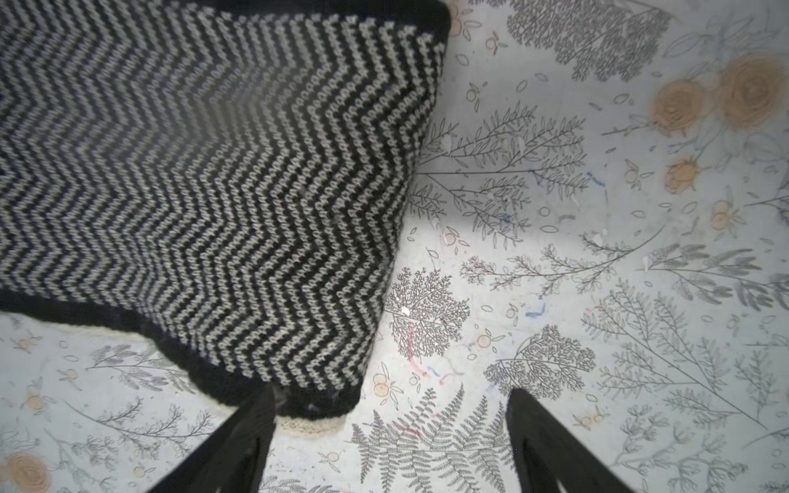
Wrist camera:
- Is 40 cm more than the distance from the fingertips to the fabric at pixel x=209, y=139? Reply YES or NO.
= YES
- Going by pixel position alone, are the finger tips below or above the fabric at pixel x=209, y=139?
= below
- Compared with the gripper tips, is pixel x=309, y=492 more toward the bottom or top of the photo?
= bottom
